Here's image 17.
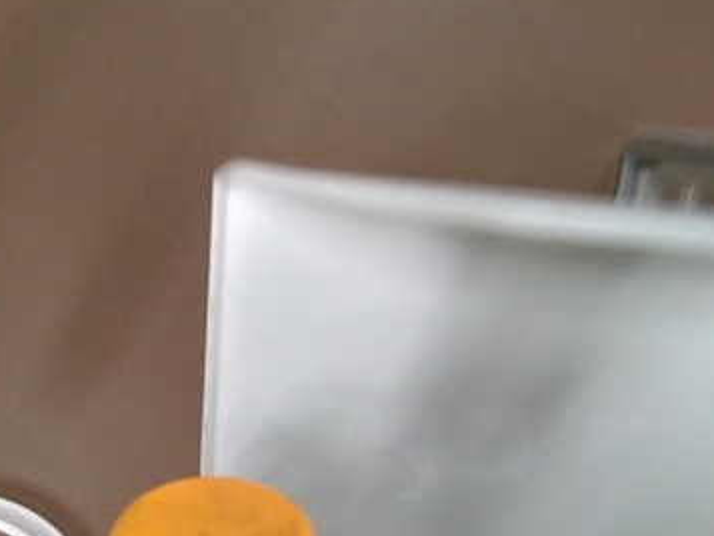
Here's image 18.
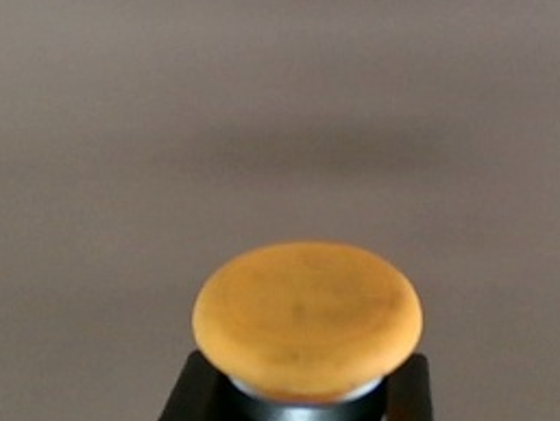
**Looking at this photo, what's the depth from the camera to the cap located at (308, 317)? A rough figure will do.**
14 centimeters

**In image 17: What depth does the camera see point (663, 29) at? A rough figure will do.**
42 centimeters

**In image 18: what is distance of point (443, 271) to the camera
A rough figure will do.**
48 centimeters

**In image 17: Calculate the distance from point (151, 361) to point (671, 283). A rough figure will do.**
35 centimeters

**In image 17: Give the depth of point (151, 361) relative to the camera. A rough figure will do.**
47 centimeters

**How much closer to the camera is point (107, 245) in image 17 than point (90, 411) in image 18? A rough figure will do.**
7 centimeters

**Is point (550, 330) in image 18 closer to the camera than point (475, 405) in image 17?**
No

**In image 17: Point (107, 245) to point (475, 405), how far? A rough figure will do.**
31 centimeters

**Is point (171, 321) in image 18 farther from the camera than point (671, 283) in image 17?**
Yes

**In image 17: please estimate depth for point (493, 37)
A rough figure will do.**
42 centimeters

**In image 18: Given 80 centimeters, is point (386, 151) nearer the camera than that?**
Yes

